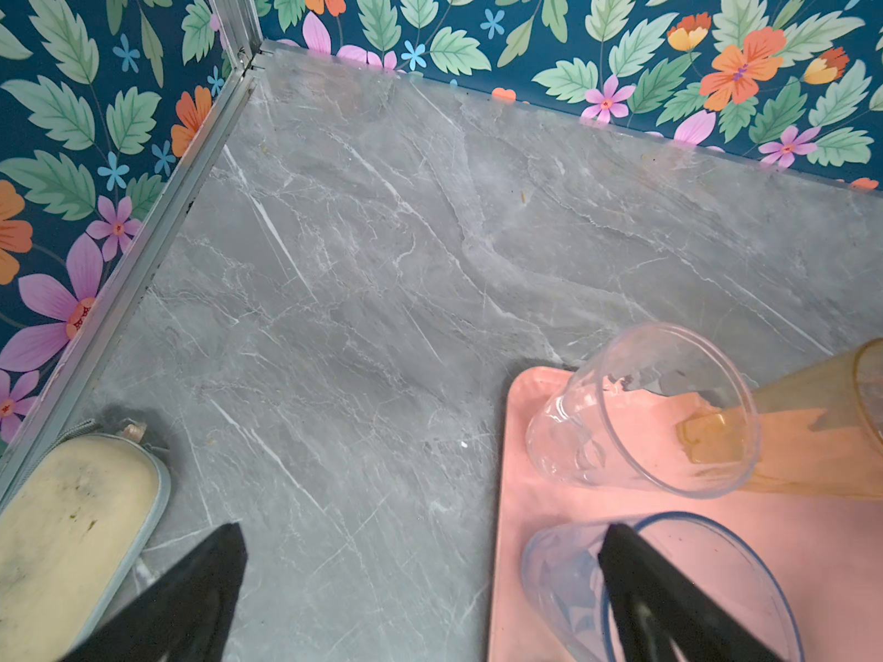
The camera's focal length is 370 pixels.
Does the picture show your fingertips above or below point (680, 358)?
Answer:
In the picture, the fingertips are below point (680, 358).
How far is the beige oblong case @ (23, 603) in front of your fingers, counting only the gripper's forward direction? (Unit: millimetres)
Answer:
It's 56 mm.
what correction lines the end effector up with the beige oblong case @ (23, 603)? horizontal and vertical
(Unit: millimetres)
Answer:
Adjust 223 mm left and 127 mm down.
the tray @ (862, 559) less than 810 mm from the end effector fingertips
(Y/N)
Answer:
Y
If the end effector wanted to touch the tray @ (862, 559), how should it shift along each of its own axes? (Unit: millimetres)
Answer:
Shift 352 mm right, 202 mm down and 129 mm forward.
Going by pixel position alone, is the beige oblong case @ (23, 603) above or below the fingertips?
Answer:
The beige oblong case @ (23, 603) appears below the fingertips in the image.
